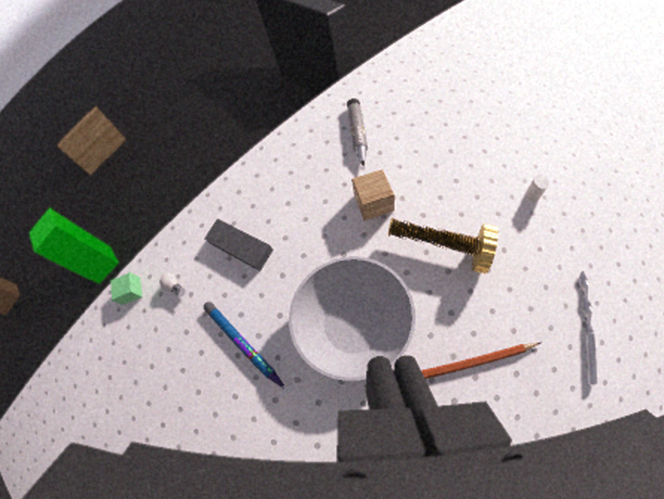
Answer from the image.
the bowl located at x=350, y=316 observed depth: 14 inches.
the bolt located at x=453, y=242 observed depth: 13 inches.
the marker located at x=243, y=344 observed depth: 13 inches.
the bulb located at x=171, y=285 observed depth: 15 inches.
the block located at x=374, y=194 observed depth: 14 inches.
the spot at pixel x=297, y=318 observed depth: 13 inches.
